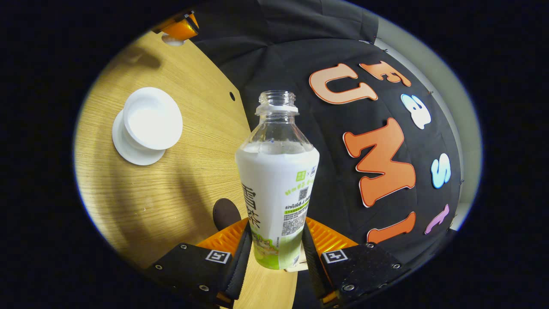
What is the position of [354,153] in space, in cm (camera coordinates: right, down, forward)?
(32.2, -1.9, 49.0)

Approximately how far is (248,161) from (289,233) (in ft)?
0.239

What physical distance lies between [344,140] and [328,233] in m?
0.493

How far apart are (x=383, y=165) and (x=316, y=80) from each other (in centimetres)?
51.2

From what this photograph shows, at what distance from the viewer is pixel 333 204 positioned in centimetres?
51.3

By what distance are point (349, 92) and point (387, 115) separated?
21.5cm

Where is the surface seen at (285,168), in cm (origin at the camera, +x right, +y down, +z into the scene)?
(0.5, 0.6, 7.3)

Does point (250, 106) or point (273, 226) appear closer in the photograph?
point (273, 226)

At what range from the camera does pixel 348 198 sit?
0.493m

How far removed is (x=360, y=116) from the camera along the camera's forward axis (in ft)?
1.547

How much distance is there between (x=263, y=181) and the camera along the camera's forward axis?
78 millimetres

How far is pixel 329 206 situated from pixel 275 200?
53.4 centimetres

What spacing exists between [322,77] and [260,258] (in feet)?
2.319

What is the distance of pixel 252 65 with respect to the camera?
0.527 meters

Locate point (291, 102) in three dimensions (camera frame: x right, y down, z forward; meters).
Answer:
(0.011, -0.043, 0.086)

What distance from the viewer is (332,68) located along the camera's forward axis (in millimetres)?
486

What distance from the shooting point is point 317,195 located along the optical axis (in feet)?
1.749

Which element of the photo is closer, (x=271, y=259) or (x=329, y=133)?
(x=271, y=259)

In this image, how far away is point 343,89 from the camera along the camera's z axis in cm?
48.5

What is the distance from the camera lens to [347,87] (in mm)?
481

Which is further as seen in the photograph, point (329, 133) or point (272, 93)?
point (329, 133)
